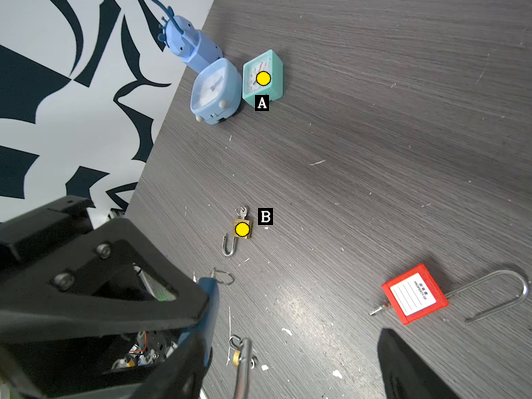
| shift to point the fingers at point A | 41 millimetres to the left, then 95 millimetres up. |
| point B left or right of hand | Left. |
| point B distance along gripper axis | 247 millimetres. |
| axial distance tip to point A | 338 millimetres. |
